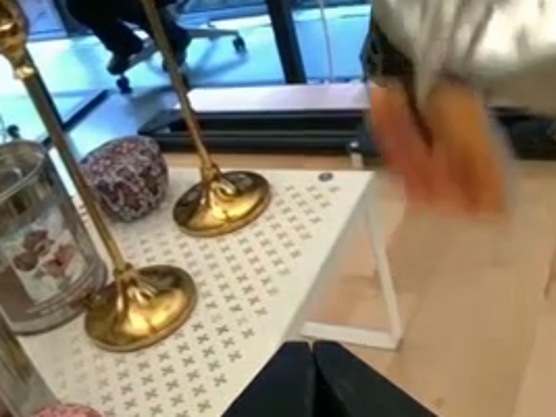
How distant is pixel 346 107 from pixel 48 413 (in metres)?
0.638

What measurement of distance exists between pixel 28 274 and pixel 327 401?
0.322 m

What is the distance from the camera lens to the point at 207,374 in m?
0.334

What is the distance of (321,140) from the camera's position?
801 mm

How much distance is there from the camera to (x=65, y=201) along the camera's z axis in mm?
388

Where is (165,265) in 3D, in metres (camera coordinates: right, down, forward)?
(-0.069, 0.035, 0.407)

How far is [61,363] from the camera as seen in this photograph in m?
0.368

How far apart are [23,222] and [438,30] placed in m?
0.265

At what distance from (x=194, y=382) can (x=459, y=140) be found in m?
0.200

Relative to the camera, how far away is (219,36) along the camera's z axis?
349.2 centimetres

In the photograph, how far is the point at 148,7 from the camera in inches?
15.04

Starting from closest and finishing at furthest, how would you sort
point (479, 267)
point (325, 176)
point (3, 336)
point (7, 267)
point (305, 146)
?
point (3, 336), point (7, 267), point (325, 176), point (479, 267), point (305, 146)

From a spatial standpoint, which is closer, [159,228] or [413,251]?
[159,228]

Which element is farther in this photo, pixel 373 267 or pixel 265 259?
pixel 373 267

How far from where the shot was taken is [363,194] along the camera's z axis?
1.422ft

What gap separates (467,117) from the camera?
182 millimetres

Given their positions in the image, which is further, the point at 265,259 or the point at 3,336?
the point at 265,259

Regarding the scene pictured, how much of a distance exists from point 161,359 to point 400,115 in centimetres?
21.3

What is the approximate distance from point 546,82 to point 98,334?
28.2 cm

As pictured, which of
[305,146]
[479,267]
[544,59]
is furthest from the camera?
[305,146]

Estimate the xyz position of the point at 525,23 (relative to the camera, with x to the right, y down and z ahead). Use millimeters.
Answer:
(58, -43, 164)

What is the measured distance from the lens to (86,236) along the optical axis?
408 millimetres

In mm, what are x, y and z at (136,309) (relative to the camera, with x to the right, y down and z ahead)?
(-80, 57, 373)
